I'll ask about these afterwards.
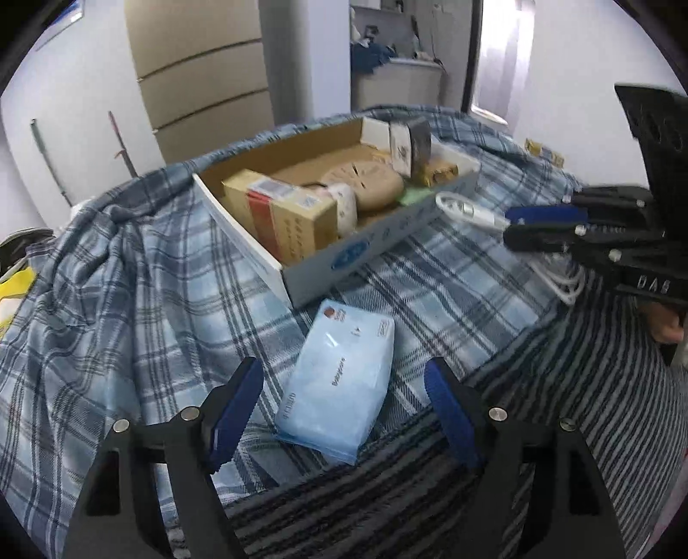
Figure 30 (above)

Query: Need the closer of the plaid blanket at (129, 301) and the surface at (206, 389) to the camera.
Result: the surface at (206, 389)
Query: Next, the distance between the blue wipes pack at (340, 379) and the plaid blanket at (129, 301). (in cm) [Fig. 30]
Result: 18.0 centimetres
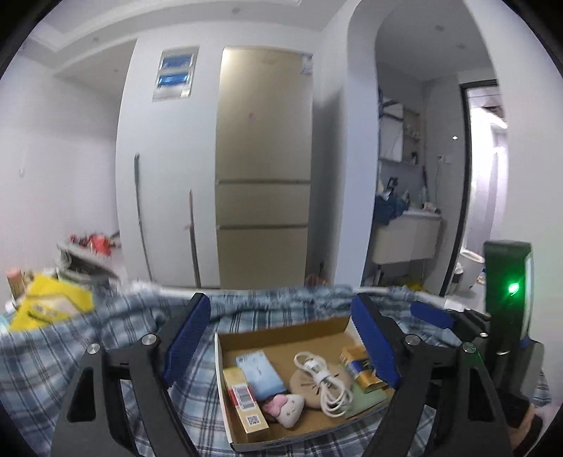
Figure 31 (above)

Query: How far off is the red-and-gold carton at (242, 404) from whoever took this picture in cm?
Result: 16.5 centimetres
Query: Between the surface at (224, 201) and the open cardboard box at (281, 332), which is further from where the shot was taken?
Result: the surface at (224, 201)
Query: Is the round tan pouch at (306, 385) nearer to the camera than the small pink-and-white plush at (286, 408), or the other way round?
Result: the small pink-and-white plush
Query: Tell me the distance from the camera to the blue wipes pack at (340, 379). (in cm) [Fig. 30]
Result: 11.5 centimetres
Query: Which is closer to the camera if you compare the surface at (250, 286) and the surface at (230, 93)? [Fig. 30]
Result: the surface at (250, 286)
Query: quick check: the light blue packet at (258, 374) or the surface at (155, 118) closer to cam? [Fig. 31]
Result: the light blue packet at (258, 374)
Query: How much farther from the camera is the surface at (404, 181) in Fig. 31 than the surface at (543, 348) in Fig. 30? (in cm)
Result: 167.7 centimetres
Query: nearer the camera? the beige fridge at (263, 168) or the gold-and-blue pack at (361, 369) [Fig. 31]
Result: the gold-and-blue pack
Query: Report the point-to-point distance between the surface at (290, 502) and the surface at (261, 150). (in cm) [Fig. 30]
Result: 30.2 centimetres
